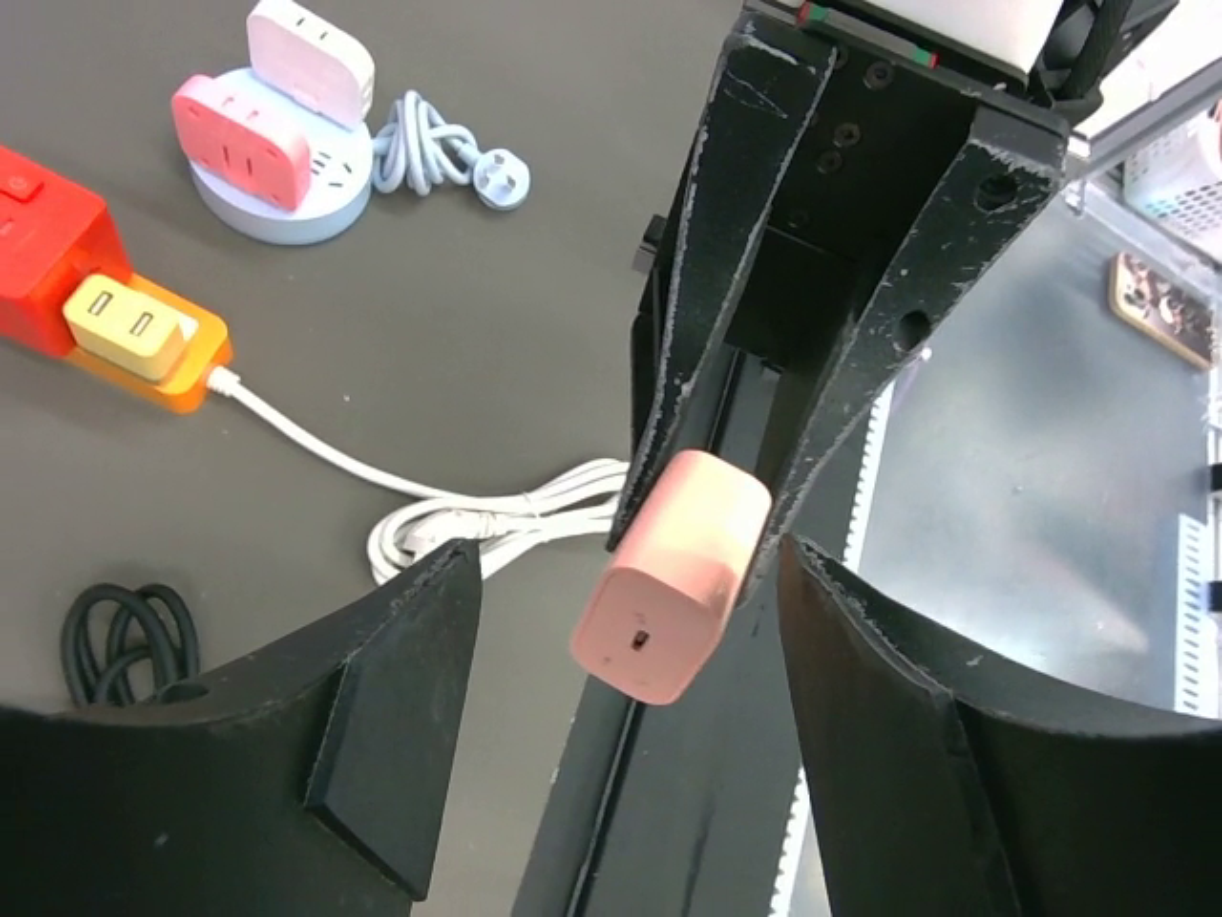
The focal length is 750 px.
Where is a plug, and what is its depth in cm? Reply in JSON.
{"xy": [652, 629], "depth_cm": 15.5}
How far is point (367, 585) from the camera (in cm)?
41.0
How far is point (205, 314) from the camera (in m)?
0.385
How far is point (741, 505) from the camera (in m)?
0.166
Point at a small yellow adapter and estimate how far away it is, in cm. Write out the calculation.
Pixel: (121, 325)
Edges: (109, 360), (141, 293)
Span in the image = sqrt((141 - 109)**2 + (360 - 293)**2) = 74 px
Real span ~ 3.5 cm
Distance = focal length * real span / span in the image = 750 * 3.5 / 74 = 35.5 cm
